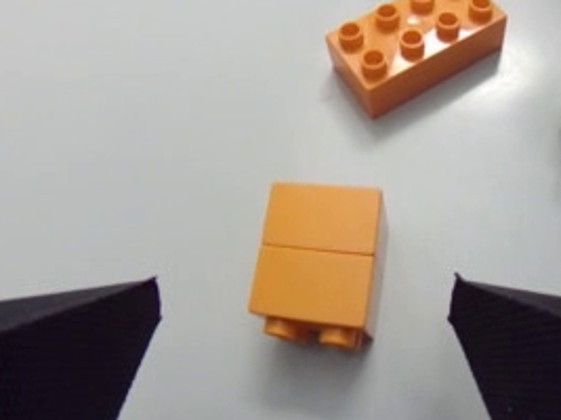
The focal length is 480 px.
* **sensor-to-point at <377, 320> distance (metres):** 0.144
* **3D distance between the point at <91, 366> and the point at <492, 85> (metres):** 0.160
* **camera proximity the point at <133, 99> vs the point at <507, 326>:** point at <507, 326>
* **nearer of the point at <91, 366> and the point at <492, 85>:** point at <91, 366>
